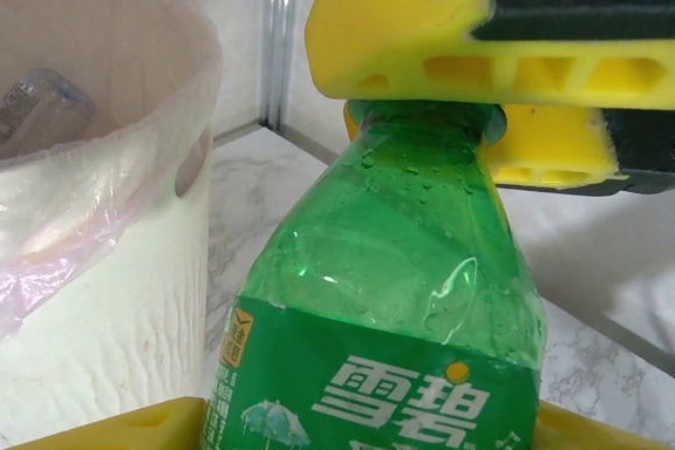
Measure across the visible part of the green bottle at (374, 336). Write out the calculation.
Real size: about 5.5 cm
Opposite edges: (226, 324), (541, 350)
Apparent size = sqrt((541 - 226)^2 + (350 - 324)^2) = 316 px
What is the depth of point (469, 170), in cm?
8.4
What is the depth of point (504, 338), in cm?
7.2
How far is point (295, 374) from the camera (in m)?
0.068
